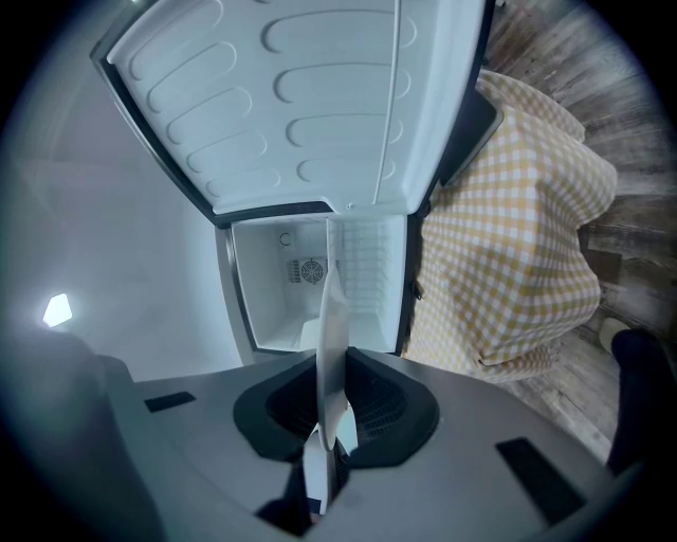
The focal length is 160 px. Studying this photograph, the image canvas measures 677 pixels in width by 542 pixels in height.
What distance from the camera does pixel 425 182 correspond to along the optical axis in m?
0.18

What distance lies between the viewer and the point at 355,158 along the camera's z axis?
0.654 feet

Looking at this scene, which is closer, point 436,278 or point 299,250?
point 436,278

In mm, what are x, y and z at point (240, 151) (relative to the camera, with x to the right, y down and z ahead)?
(-139, -170, 178)

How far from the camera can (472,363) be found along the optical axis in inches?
6.74

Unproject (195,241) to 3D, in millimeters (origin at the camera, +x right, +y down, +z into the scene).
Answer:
(-1502, -300, 1350)

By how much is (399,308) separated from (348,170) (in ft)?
1.07

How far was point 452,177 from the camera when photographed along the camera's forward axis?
20.9 cm

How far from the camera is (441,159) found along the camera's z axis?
5.85 inches

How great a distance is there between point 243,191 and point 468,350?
44.5 cm

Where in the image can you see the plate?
(330, 340)

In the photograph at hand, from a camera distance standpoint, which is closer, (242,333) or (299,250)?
(299,250)

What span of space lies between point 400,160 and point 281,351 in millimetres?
531

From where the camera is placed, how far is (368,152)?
0.19 meters

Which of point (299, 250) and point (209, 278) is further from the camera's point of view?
point (209, 278)

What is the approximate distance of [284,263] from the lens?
0.58m

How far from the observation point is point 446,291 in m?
0.25

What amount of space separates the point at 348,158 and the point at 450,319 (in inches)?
12.00
